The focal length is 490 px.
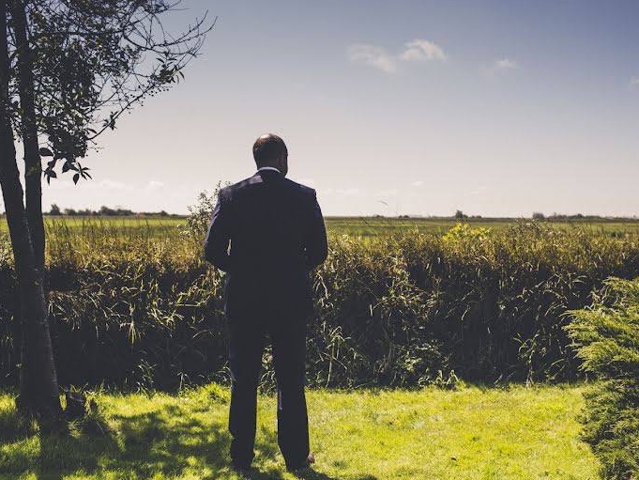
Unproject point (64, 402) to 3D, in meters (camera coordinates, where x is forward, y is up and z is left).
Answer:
(5.81, -1.85, 2.90)

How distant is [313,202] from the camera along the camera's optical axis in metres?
3.95

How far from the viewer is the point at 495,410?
5.65 metres

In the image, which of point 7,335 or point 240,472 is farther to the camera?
point 7,335

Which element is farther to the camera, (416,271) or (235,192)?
(416,271)

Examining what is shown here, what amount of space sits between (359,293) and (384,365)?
1.08 meters

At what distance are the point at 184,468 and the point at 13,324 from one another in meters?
3.67

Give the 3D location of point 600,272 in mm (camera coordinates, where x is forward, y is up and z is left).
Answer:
(7491, -515, -4381)

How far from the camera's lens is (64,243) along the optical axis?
715 cm

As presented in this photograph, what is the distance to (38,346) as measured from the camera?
4.96 meters

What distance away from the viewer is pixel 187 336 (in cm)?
675

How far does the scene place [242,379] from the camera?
12.8 ft

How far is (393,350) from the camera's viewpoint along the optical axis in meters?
6.81

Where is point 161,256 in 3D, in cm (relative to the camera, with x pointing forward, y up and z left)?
(710, -24, 221)

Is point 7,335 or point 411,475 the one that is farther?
point 7,335

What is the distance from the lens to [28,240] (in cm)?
483

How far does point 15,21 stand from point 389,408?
18.5ft

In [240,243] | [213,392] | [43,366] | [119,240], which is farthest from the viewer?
[119,240]

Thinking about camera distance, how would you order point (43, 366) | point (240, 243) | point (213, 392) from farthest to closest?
point (213, 392)
point (43, 366)
point (240, 243)

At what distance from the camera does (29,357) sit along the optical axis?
498 centimetres

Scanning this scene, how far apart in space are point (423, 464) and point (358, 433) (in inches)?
34.9

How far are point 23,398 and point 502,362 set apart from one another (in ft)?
19.2

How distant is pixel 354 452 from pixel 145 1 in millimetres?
4935
